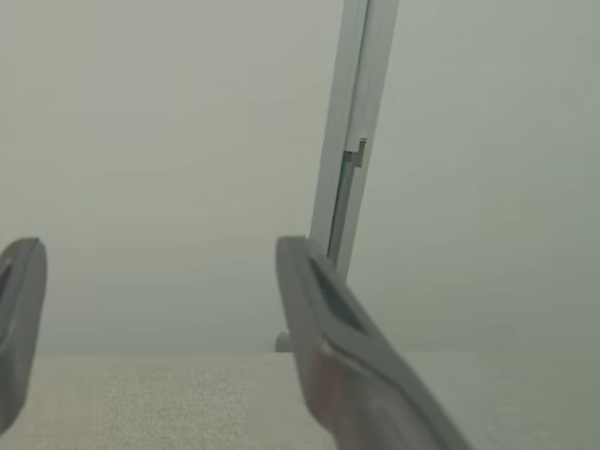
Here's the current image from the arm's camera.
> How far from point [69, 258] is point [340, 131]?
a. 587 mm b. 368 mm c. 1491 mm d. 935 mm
b. 368 mm
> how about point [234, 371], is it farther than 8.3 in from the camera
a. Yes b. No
a. Yes
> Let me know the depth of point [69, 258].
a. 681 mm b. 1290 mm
a. 681 mm
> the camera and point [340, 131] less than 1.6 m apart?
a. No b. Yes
b. Yes
